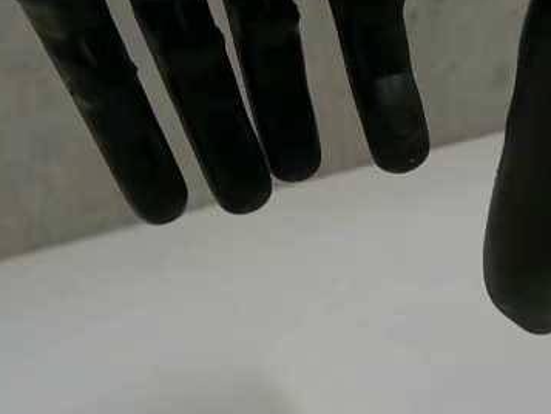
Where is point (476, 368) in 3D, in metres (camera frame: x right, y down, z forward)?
(0.109, 0.088, 0.314)

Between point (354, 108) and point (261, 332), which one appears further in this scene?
point (354, 108)

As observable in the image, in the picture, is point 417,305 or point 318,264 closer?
point 417,305

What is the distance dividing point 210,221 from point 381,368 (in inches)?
12.18

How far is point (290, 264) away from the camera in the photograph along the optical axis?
1.583 feet

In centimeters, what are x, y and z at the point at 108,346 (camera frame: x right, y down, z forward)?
(-11.0, 9.4, 41.7)

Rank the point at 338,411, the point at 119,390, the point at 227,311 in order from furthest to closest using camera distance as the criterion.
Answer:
the point at 227,311 > the point at 119,390 > the point at 338,411

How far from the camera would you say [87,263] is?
563 mm

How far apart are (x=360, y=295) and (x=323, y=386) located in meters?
0.101

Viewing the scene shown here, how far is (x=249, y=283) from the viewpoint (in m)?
0.467

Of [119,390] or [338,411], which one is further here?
[119,390]

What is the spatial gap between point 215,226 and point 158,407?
27.0cm

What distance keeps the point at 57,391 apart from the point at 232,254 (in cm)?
18.9

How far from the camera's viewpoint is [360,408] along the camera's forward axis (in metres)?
0.303

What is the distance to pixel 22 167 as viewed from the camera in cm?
59.4

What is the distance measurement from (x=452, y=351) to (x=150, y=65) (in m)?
0.408

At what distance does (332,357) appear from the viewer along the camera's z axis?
1.153ft

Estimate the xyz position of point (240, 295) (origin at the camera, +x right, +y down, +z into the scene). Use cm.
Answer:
(-2.5, 6.6, 45.0)

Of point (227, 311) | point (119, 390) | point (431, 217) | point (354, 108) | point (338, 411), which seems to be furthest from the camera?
point (354, 108)

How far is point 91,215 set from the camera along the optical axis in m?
0.620

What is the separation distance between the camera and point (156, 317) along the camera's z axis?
44.2 cm

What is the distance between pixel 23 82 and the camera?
0.580m

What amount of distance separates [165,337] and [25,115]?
285mm
